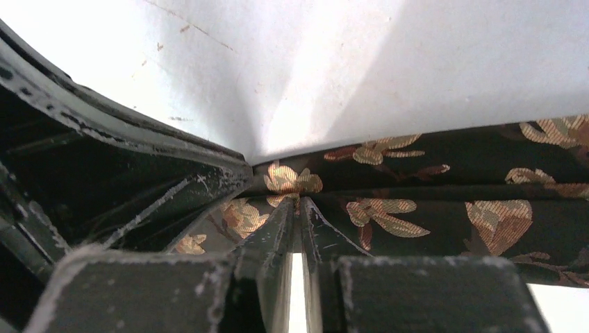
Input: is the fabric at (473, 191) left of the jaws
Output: Nope
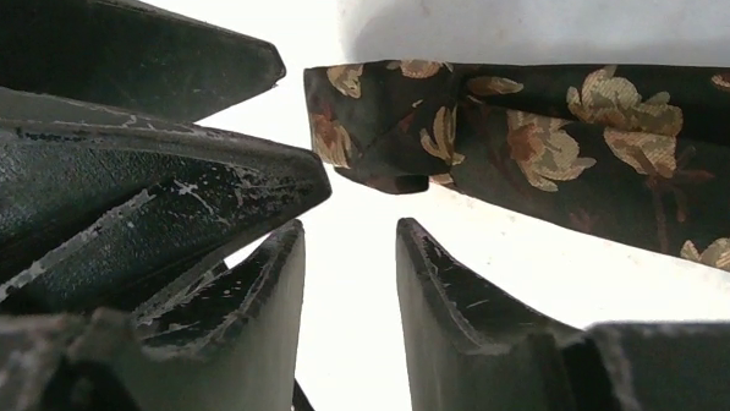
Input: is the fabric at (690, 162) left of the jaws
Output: Nope
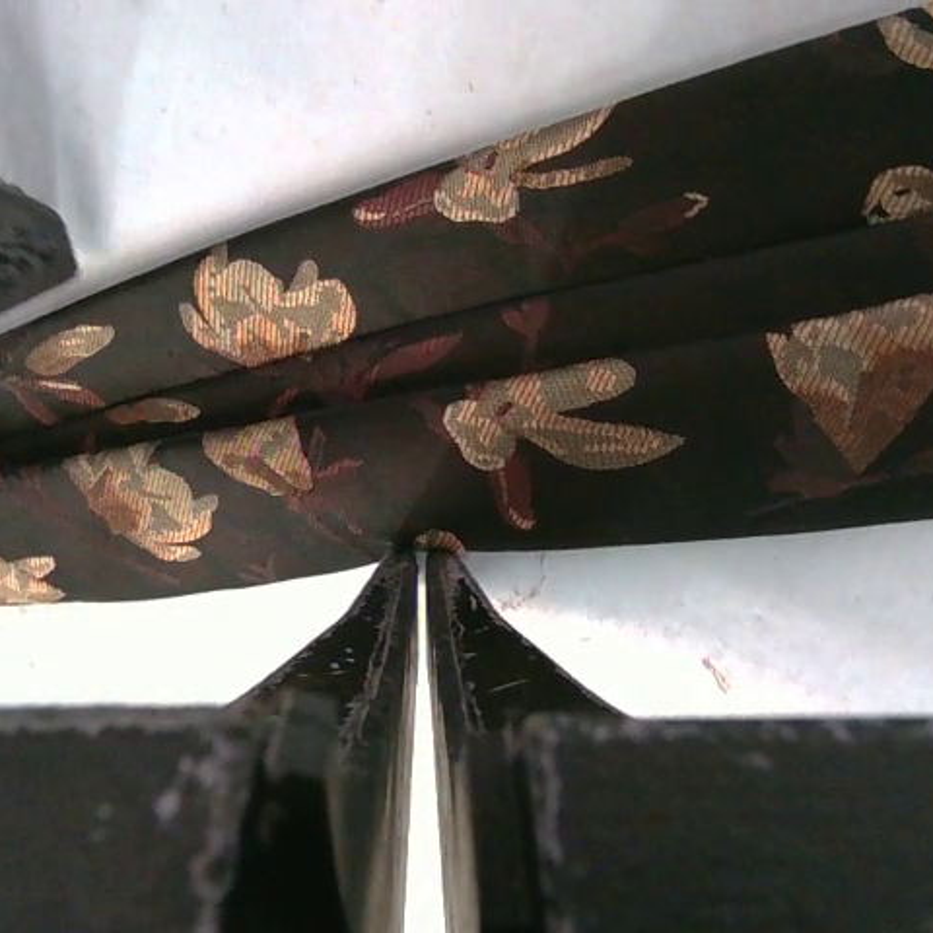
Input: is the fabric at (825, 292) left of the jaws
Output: Nope
